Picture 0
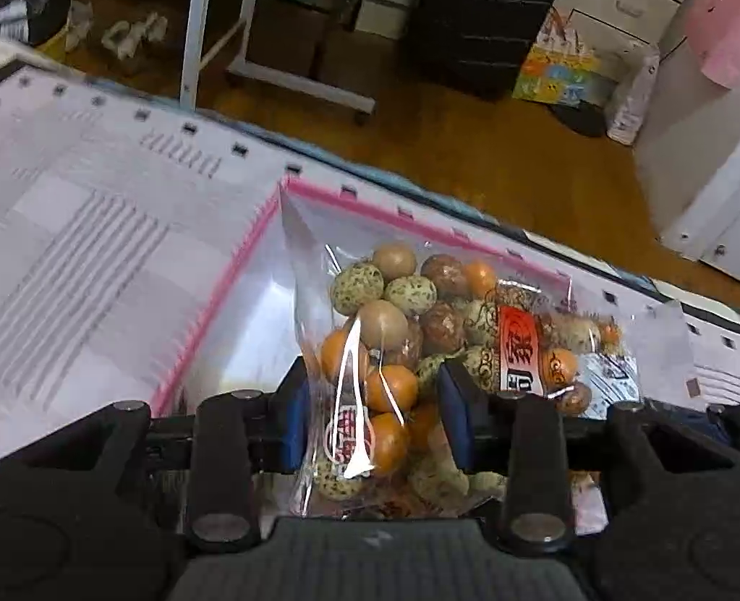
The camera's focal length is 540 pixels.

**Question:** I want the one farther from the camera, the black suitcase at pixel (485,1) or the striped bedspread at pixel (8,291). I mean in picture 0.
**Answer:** The black suitcase.

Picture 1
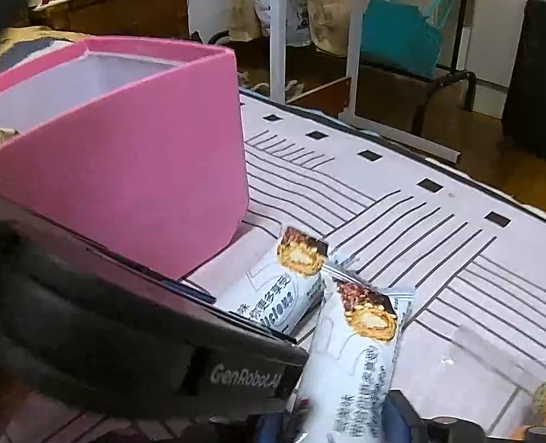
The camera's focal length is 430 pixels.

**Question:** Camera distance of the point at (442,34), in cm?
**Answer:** 127 centimetres.

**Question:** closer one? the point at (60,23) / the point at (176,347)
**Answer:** The point at (176,347).

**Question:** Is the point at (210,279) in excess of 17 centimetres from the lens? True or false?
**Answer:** True.

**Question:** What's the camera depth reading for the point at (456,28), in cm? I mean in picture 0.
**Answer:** 133 centimetres.

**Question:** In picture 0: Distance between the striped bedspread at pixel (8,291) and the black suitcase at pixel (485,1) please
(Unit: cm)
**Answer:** 134 centimetres.

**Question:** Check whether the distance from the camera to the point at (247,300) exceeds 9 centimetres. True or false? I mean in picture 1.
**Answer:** True.

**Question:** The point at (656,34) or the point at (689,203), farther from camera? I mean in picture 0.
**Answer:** The point at (656,34).

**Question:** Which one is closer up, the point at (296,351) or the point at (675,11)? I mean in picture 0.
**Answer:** The point at (296,351).

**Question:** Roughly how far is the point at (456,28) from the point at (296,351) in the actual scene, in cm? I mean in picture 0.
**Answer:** 127 centimetres.

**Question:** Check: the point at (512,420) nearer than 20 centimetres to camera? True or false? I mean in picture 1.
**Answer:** True.

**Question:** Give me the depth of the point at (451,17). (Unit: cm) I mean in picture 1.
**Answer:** 125 centimetres.

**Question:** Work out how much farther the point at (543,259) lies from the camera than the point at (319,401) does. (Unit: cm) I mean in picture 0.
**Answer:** 35 centimetres.

